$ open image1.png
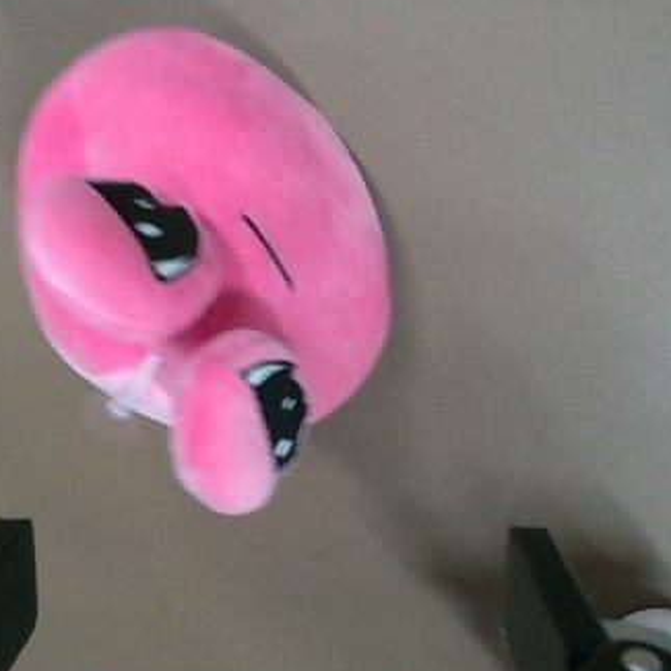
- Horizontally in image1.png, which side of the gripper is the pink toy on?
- left
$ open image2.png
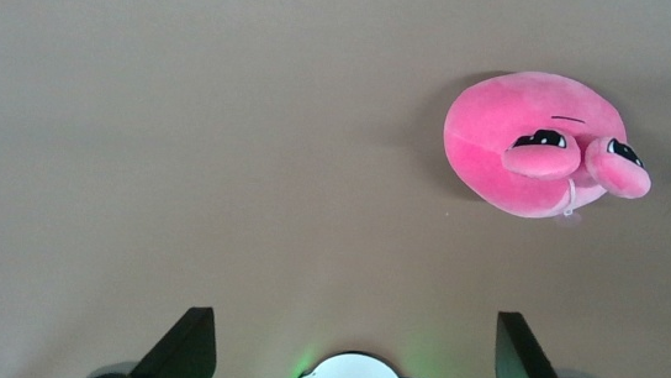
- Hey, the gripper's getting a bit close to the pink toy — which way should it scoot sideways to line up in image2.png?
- right
